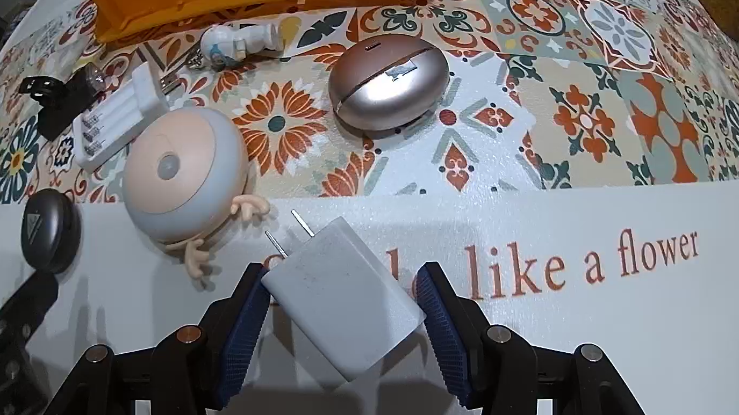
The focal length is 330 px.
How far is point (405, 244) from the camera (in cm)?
14.5
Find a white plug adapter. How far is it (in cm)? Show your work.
Pixel: (342, 298)
Endpoints: (294, 321), (373, 253)
Apparent size = sqrt((373 - 294)^2 + (321 - 253)^2) = 104 px
Real size ≈ 3.4 cm
Distance = focal length * real size / apparent size = 330 * 3.4 / 104 = 10.8 cm
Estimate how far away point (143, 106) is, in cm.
17.3
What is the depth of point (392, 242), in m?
0.146
